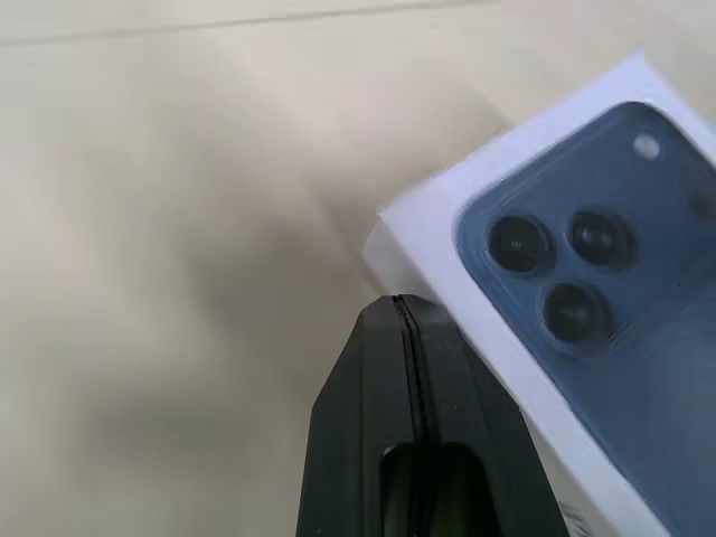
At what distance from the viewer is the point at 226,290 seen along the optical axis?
0.392ft

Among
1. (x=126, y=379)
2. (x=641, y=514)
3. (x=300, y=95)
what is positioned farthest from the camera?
(x=300, y=95)

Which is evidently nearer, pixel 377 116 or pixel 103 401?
pixel 103 401

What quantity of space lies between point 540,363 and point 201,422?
0.252 feet

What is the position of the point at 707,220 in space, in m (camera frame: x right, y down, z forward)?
(0.087, -0.012, 0.108)

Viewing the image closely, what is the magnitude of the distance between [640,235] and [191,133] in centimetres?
13.1

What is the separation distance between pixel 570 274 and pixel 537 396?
3.1 cm

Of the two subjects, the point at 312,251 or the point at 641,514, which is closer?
the point at 641,514

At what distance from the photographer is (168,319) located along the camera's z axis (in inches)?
4.41

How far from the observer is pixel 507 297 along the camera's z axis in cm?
9.5

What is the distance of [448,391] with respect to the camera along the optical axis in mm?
65

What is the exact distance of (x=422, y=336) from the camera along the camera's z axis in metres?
0.077

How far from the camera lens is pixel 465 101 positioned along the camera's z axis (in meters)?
0.180

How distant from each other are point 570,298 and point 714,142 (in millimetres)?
61

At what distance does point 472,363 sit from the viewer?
2.78 inches

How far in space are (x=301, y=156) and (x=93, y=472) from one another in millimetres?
105

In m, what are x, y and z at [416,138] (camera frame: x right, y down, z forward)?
(0.022, -0.049, 0.164)

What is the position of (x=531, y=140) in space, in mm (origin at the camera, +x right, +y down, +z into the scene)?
(42, -32, 107)

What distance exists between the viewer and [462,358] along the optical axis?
0.071m

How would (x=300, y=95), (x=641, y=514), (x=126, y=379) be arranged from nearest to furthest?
(x=641, y=514)
(x=126, y=379)
(x=300, y=95)

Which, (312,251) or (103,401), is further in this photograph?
(312,251)

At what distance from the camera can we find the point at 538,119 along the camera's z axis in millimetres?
110

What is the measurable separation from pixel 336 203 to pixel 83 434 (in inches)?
3.61
